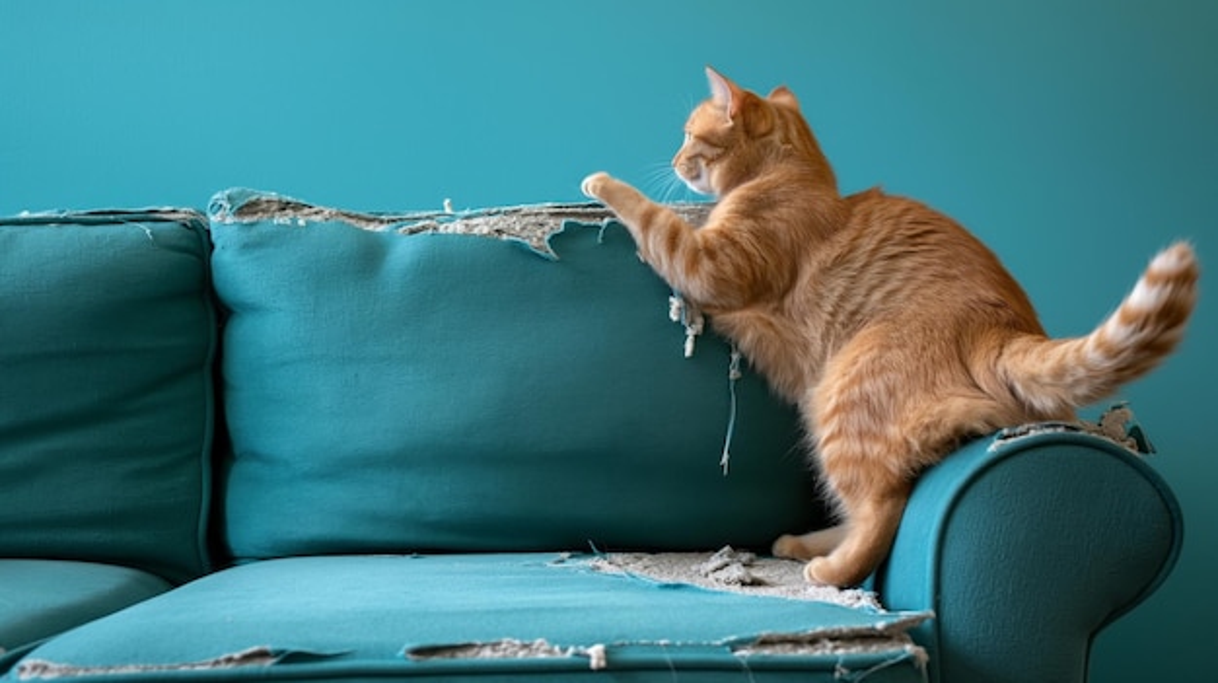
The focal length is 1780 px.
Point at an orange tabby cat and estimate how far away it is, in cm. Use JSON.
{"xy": [870, 314], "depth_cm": 168.4}
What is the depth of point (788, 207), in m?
1.765
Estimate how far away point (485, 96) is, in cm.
203.5
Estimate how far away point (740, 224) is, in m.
1.746
